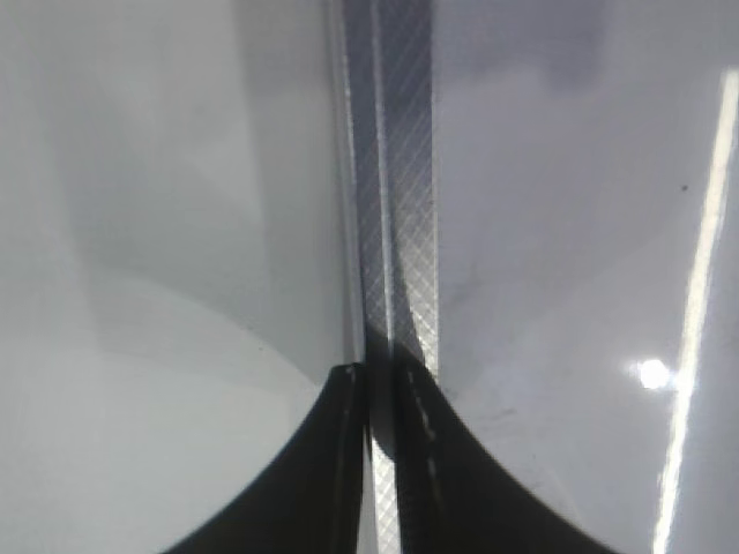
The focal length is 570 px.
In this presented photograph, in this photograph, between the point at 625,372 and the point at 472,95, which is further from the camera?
the point at 625,372

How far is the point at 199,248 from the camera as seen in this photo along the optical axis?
10.3 centimetres

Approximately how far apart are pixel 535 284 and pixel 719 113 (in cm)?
4.7

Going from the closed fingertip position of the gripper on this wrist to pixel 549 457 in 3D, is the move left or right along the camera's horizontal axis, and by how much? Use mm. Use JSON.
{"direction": "right", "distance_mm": 40}

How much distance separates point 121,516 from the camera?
12.1cm

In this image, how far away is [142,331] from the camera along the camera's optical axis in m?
0.107

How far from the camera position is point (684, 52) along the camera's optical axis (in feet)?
0.341

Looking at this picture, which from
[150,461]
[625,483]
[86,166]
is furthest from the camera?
[625,483]

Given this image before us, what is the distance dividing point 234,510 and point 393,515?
2.77 inches

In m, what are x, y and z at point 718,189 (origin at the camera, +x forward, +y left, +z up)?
(0.116, -0.070, 0.014)

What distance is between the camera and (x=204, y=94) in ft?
0.309

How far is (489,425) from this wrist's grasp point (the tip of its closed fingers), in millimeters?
25

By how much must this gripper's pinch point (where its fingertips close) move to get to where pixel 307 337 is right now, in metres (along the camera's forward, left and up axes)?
(-0.006, 0.015, 0.016)

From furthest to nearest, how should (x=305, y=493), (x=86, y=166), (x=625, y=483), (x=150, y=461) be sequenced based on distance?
(x=625, y=483)
(x=150, y=461)
(x=86, y=166)
(x=305, y=493)

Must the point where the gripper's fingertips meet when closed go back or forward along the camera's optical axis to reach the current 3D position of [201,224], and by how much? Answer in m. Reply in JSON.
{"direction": "back", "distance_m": 0.019}

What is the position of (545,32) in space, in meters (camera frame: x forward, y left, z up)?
(0.098, -0.030, 0.038)

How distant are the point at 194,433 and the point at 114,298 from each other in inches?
1.31

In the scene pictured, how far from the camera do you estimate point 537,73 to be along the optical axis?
10.0 centimetres

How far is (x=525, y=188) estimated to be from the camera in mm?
107

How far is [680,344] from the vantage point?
0.419 feet

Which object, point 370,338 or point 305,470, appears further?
point 370,338

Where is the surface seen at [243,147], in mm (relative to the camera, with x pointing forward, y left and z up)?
(98, 22, 19)

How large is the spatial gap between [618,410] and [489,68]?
8.4 centimetres

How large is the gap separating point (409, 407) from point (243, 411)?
0.129ft

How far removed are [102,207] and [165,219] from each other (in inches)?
0.41

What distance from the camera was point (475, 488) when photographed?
0.074 meters
